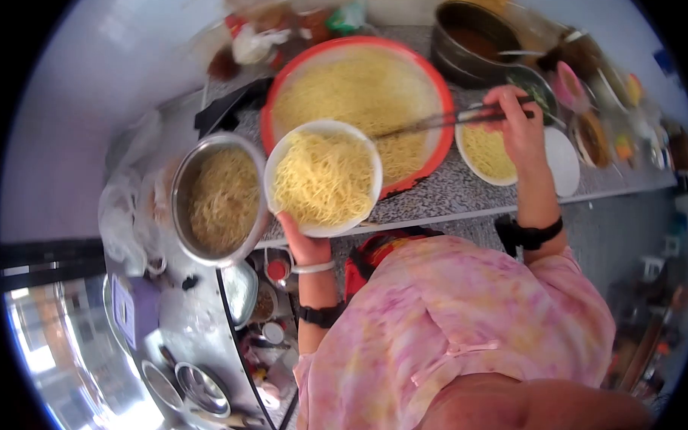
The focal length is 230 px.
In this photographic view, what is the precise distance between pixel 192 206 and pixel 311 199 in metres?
0.341

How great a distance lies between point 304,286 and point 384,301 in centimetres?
16.1

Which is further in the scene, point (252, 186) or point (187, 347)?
point (187, 347)

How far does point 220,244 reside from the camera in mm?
458

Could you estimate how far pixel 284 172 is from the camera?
0.362 metres

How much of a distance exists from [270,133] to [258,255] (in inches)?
33.39

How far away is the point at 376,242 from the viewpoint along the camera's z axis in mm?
543

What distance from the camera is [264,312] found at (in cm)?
115.4

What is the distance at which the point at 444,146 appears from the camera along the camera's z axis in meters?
0.458

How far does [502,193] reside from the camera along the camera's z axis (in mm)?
482

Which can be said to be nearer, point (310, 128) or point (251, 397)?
point (310, 128)

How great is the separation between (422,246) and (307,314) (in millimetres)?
219

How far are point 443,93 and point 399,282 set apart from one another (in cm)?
46.3

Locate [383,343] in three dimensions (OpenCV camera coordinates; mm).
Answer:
(40, 133, 213)

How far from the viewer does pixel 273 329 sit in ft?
3.739

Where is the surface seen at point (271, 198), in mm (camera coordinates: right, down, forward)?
(-121, -28, 378)

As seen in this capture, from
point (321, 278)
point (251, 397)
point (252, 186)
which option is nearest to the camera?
point (321, 278)

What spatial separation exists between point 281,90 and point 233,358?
82.9 centimetres

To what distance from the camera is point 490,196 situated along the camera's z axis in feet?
1.589

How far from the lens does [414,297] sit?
0.234 metres

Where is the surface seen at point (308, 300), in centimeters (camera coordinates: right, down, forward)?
(-6.0, 14.0, 36.4)

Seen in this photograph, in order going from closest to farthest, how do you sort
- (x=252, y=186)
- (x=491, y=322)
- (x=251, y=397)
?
(x=491, y=322), (x=252, y=186), (x=251, y=397)
